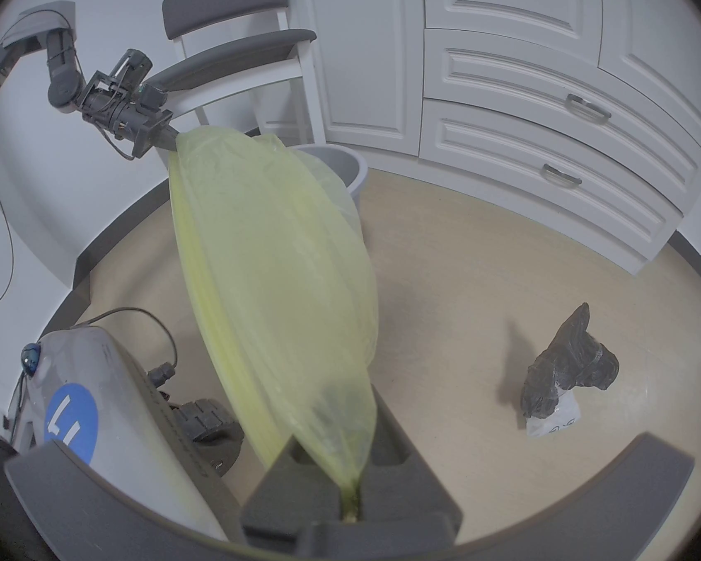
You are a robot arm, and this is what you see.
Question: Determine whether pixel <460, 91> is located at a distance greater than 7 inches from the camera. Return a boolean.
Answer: true

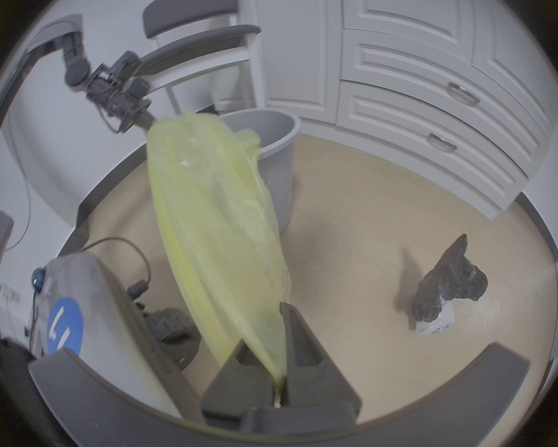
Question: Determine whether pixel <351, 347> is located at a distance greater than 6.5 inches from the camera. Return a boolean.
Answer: true

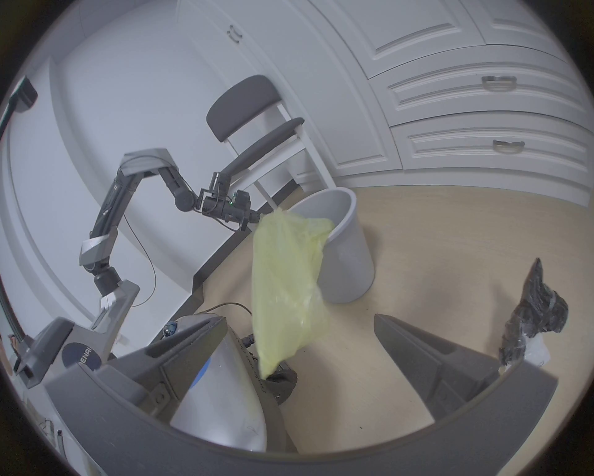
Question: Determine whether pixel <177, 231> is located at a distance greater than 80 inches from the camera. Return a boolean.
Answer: false

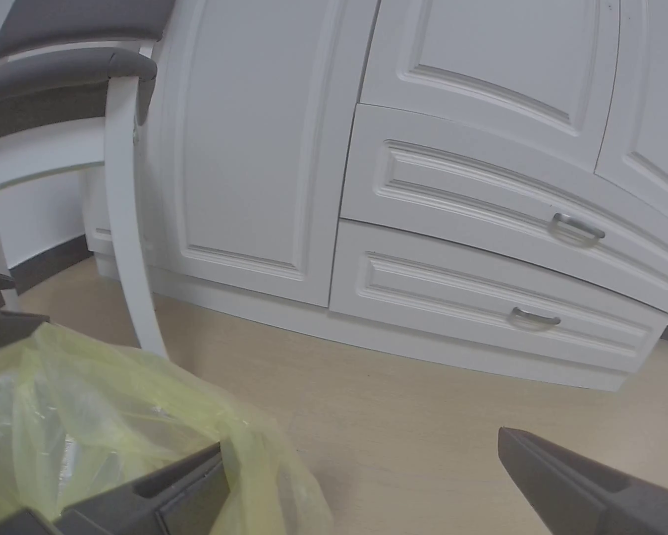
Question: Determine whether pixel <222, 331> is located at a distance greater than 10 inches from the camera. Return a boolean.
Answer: true

